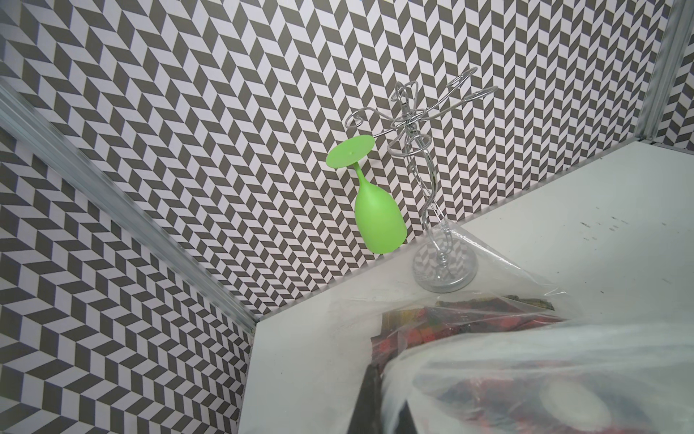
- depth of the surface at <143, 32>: 323 millimeters
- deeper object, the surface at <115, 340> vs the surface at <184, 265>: the surface at <184, 265>
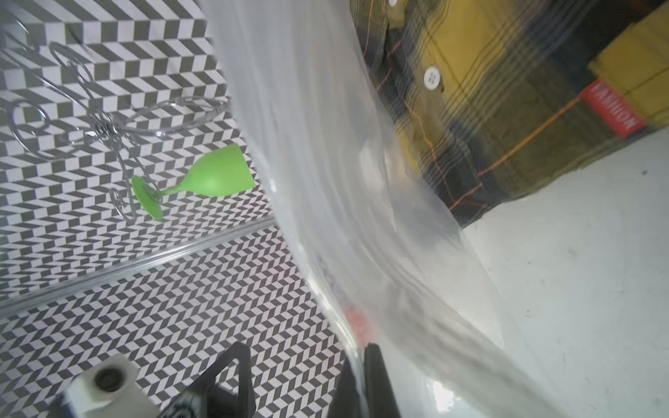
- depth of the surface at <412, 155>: 225 millimeters
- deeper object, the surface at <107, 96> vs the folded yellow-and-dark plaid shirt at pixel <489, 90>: the surface at <107, 96>
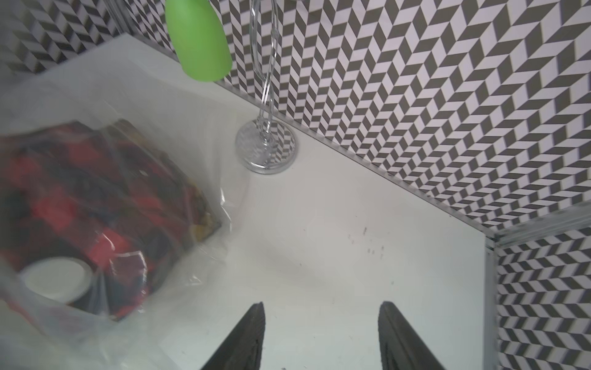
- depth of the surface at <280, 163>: 513 millimeters
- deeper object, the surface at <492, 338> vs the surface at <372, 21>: the surface at <492, 338>
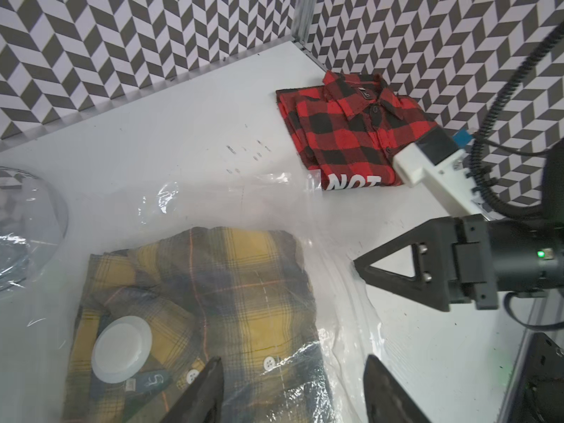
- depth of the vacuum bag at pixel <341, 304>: 329 millimeters
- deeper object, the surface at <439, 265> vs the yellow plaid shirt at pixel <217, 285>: the yellow plaid shirt at pixel <217, 285>
